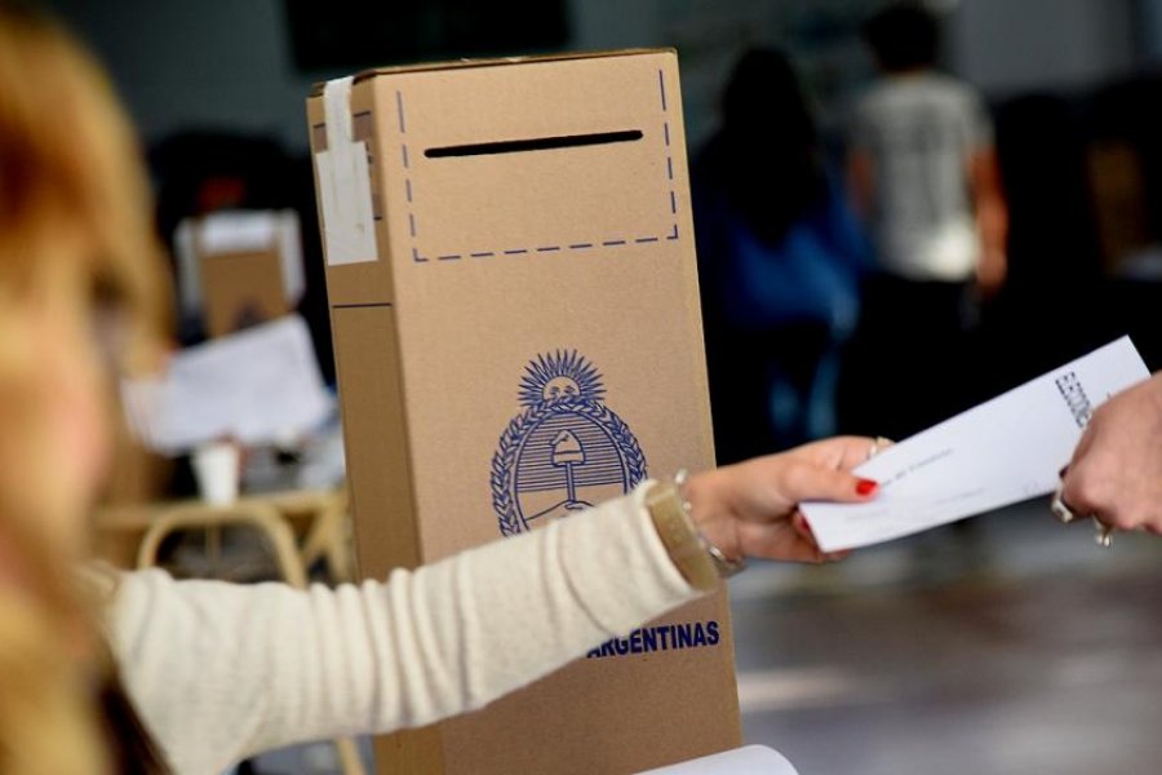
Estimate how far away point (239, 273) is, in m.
8.266
